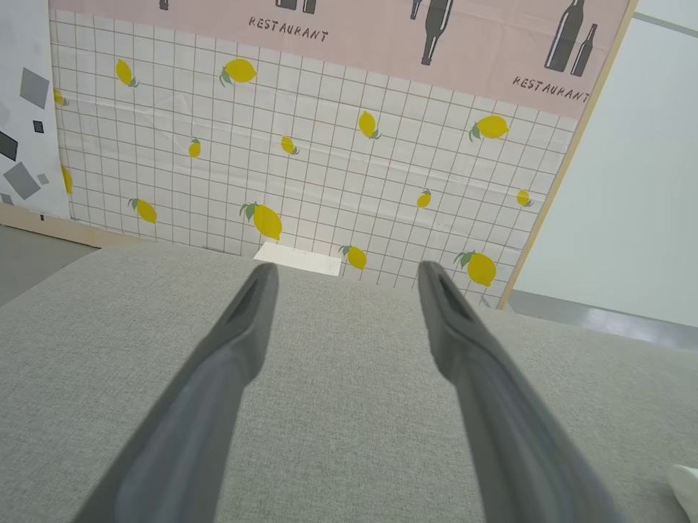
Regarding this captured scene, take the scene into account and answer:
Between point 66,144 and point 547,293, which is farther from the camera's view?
point 547,293

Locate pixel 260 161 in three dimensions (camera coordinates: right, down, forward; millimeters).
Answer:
(-214, -243, 851)

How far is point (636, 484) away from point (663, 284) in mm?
1166

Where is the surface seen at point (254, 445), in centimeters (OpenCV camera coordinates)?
(-6.0, 11.6, 22.6)

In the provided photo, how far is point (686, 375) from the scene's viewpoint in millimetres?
418

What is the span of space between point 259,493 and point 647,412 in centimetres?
35.4

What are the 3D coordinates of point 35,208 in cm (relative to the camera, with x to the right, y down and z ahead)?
(-87.4, -14.9, 93.7)

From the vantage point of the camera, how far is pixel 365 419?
10.36 inches

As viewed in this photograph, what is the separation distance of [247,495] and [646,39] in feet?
3.98

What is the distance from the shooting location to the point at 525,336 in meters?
0.41

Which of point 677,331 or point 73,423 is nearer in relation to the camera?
point 73,423

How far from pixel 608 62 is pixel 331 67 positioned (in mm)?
570

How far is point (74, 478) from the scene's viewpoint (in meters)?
0.19

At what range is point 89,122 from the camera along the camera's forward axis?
82.7cm

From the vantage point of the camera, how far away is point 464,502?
0.23m

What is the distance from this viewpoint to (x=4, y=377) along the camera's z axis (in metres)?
0.23

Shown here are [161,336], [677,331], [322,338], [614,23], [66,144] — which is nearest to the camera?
[161,336]

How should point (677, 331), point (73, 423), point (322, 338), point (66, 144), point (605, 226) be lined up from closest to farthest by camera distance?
point (73, 423), point (322, 338), point (66, 144), point (605, 226), point (677, 331)

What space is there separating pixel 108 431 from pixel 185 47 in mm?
812

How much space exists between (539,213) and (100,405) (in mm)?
911

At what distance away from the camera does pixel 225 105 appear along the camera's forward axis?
797mm

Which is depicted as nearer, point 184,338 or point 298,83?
point 184,338

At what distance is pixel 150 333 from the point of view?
11.51 inches
